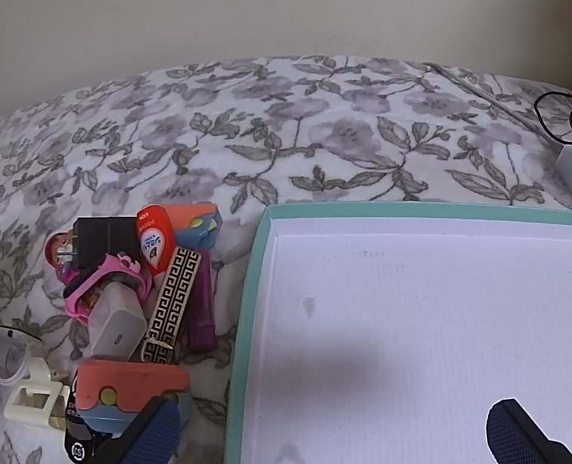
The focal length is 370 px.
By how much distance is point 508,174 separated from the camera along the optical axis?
0.294 meters

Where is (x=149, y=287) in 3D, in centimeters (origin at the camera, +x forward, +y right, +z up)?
(24.9, -9.7, -3.6)

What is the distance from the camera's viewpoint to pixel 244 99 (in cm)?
42.5

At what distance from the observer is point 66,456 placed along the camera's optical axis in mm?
183

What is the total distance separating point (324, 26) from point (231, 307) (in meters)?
0.426

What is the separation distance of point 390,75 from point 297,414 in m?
0.408

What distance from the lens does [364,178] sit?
306 millimetres

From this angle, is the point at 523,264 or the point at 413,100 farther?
the point at 413,100

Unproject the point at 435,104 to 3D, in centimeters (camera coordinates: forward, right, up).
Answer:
(37.7, 16.2, 15.0)

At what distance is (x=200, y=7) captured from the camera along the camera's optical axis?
0.483 metres

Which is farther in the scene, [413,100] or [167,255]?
[413,100]

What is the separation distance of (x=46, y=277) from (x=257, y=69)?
36.9 cm

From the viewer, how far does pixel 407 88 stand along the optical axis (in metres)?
0.404

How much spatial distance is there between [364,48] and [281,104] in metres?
0.183

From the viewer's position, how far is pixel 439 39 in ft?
1.453

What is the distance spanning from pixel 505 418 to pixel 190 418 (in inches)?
6.99

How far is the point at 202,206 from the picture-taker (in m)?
0.283

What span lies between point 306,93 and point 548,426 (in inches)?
15.75

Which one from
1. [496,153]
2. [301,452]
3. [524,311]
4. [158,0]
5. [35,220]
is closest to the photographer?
[301,452]

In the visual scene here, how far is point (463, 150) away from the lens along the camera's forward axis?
32.1 cm

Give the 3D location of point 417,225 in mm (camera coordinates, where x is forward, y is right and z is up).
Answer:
(252, 93, 6)

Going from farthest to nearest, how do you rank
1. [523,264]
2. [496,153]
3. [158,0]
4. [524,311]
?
[158,0], [496,153], [523,264], [524,311]
